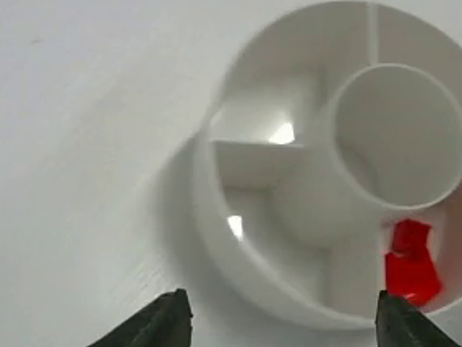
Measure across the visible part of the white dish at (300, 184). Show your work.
Physical size: about 14.7 cm
Opposite edges: (355, 2), (355, 328)
Size in pixels = 328 - 2 = 326 px
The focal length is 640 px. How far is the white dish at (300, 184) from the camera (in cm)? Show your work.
Depth = focal length * physical size / size in pixels = 640 * 14.7 / 326 = 28.9 cm
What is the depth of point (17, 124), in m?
0.321
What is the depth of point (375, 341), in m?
0.356
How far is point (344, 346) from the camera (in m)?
0.350
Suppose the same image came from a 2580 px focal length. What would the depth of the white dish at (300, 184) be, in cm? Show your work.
Depth = focal length * physical size / size in pixels = 2580 * 14.7 / 326 = 116.3 cm
